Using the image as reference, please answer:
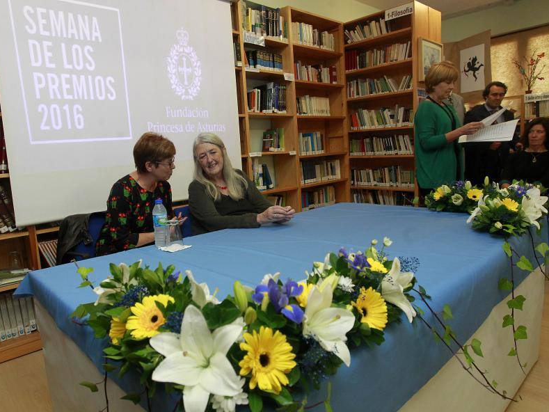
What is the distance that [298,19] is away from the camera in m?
4.28

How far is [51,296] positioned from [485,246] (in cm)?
145

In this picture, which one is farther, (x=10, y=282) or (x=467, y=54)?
(x=467, y=54)

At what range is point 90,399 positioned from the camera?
104 centimetres

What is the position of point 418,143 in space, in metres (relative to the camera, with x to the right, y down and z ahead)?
(1.04, -0.45, 2.76)

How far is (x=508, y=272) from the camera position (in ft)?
4.45

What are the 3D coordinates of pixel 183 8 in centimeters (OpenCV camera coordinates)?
(-76, -164, 316)

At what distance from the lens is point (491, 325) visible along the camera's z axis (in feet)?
4.37

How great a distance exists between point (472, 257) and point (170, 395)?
1.03 meters

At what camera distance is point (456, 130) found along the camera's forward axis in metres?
2.51

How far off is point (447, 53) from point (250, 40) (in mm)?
3513

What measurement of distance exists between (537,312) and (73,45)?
3.14 m

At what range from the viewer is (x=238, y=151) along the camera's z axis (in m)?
3.62

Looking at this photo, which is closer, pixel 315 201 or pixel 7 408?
pixel 7 408

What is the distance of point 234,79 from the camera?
3.53 metres

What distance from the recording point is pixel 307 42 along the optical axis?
4.23 meters

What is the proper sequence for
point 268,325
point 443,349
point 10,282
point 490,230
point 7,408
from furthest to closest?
point 10,282, point 7,408, point 490,230, point 443,349, point 268,325

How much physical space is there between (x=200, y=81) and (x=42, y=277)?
2404 mm

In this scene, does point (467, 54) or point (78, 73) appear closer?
point (78, 73)

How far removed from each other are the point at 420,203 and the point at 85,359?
3094 mm

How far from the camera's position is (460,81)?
5553mm

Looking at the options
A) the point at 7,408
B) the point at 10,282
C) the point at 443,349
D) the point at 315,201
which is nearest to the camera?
the point at 443,349

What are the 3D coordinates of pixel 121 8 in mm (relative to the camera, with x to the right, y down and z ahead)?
(-1120, -1448, 2786)
